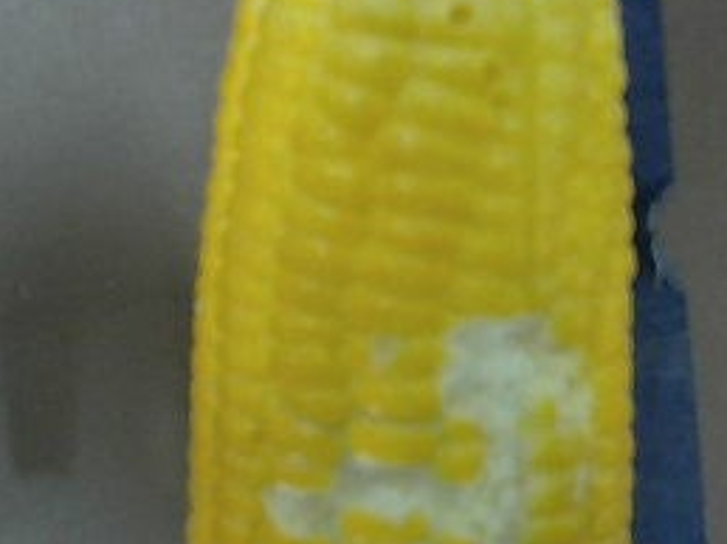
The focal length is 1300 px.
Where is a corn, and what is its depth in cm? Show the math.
Pixel: (409, 534)
Edges: (204, 233), (629, 245)
Span in pixels = √((629 - 204)² + (245 - 233)²) = 425 px
Real span ≈ 4.3 cm
Depth = focal length × real span / span in pixels = 1300 × 4.3 / 425 = 13.2 cm
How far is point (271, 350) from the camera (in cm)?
12.5
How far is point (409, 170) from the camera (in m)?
0.120
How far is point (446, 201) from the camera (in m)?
0.120
